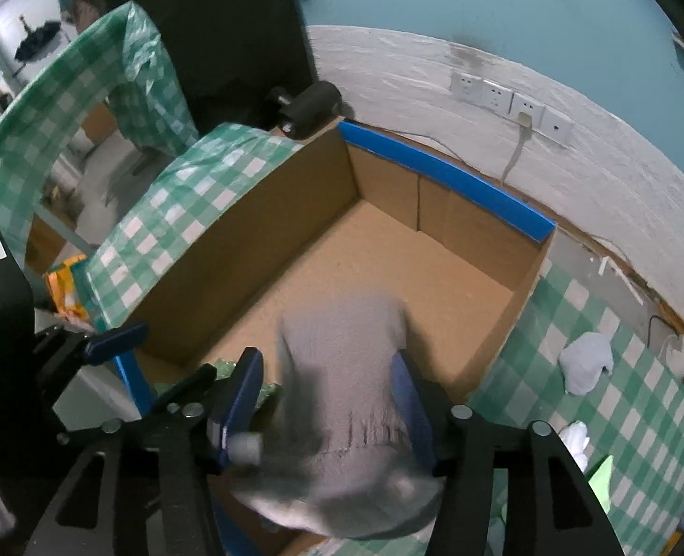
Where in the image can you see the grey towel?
(347, 401)

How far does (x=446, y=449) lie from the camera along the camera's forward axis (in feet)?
0.208

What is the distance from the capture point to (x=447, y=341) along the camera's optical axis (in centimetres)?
25.3

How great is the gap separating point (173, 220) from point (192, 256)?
23.6cm

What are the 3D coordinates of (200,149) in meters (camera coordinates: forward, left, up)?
(0.441, 0.253, 0.234)

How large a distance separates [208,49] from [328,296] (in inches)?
29.00

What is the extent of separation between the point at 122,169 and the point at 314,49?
1.255 m

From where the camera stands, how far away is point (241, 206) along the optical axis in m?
0.239

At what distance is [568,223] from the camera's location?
26.10 inches

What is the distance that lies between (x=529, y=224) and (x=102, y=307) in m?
0.537

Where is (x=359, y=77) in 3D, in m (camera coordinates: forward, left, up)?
(0.773, -0.065, 0.648)

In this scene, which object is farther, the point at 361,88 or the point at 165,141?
the point at 361,88

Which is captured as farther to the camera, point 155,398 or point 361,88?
point 361,88

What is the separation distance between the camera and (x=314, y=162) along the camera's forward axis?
27.1 centimetres

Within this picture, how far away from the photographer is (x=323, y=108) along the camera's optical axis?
81.1 cm

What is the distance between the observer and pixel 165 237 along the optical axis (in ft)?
1.279

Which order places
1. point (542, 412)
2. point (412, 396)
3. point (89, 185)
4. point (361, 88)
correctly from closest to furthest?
point (412, 396) → point (542, 412) → point (361, 88) → point (89, 185)

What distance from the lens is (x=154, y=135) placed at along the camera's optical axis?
0.494m
